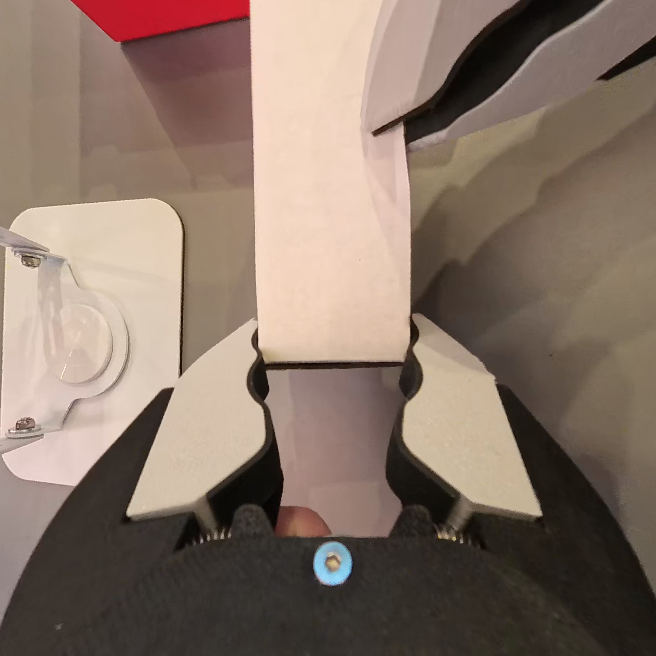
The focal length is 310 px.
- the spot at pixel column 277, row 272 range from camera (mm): 105
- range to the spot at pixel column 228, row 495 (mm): 63
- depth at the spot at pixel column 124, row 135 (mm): 266
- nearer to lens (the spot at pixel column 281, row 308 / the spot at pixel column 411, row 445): spot at pixel column 411, row 445
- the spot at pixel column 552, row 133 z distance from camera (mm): 197
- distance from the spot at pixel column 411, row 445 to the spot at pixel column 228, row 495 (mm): 41
